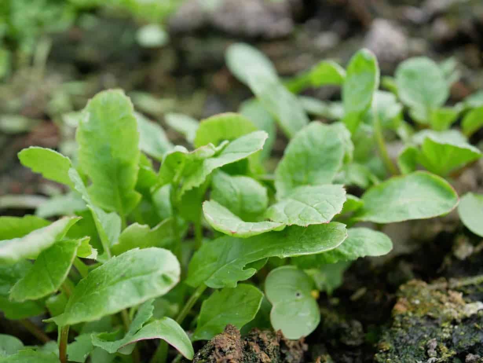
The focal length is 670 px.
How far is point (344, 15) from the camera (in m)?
0.409
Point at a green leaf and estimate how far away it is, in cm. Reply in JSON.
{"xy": [249, 250], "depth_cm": 22.7}
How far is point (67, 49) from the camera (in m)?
0.431
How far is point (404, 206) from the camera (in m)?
0.240
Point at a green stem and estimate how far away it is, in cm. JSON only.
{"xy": [383, 146], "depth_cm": 29.0}
